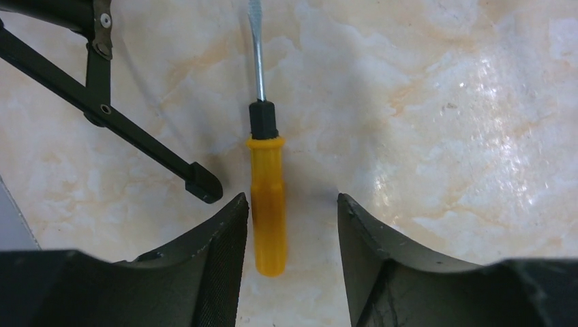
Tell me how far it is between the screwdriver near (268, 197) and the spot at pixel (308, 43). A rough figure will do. It's about 8 cm.
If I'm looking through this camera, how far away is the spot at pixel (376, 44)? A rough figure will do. Depth: 14 cm.
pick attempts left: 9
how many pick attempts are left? 9 attempts
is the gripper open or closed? the gripper is open, with a gap between its fingers.
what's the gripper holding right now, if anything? it doesn't look like it's holding anything.
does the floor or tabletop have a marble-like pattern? yes, it does
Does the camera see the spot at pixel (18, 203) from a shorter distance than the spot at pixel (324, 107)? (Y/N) N
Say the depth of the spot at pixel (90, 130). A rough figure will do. It's about 16 cm away.
